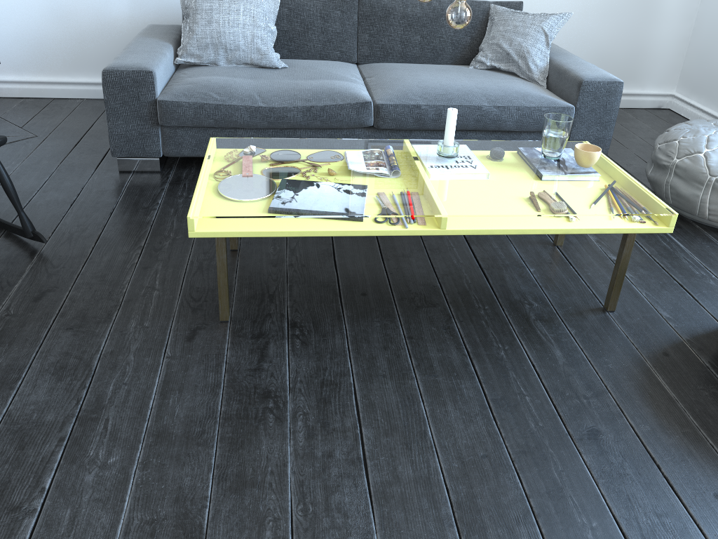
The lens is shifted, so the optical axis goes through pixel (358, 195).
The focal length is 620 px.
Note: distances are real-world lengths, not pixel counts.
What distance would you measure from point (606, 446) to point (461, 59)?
2404 mm

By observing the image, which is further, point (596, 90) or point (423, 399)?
point (596, 90)

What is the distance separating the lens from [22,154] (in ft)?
9.69

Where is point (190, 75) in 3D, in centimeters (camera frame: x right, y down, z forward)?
(-80, -57, 294)

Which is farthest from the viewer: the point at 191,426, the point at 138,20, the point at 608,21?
the point at 608,21

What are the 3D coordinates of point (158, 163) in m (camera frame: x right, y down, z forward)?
(-0.92, -0.15, 2.83)

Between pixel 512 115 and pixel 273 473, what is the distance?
6.56ft

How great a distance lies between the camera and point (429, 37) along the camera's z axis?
3.42m

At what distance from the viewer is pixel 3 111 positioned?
3.48m

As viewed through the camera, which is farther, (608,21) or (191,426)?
(608,21)

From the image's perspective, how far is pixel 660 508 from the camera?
1.37m

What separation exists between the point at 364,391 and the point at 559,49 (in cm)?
250

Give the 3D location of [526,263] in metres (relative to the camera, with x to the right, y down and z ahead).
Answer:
(0.62, 0.25, 2.28)

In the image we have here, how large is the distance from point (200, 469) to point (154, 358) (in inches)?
16.4

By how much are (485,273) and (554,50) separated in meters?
1.72

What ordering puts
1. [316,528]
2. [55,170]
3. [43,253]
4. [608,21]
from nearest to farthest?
[316,528]
[43,253]
[55,170]
[608,21]

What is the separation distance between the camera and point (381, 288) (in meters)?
2.09

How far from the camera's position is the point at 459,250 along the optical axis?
2341 mm

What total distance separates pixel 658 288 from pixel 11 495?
2.02 m

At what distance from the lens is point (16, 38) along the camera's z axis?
141 inches

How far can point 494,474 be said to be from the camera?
1.42 meters

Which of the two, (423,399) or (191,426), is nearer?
(191,426)

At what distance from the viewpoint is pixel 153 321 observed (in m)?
1.86
